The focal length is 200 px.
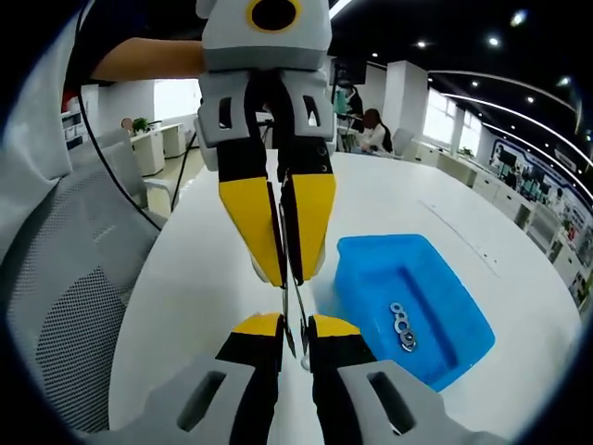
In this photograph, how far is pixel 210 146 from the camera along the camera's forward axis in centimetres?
8.0

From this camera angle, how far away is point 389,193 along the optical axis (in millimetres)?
462

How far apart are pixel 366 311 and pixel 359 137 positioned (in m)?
2.361

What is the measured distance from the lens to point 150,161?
243.9 centimetres

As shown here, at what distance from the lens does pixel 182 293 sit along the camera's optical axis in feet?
0.586

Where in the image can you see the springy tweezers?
(286,306)

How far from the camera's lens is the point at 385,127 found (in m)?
1.904

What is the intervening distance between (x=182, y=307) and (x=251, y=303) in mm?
74

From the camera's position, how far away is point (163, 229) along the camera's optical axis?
267 millimetres

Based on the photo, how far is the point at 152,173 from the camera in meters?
2.559

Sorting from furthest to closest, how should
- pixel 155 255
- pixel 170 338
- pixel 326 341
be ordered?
pixel 155 255
pixel 170 338
pixel 326 341

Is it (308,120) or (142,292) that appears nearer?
(308,120)

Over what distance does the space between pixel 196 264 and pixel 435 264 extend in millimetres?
287

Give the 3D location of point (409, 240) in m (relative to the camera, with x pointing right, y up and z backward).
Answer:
(0.137, -0.017, -0.214)

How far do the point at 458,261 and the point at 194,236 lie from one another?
43.2cm

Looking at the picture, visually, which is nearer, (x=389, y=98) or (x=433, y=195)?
(x=433, y=195)

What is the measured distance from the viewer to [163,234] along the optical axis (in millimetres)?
257

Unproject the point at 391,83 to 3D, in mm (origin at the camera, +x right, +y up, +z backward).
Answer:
(2048, 3136, -3077)
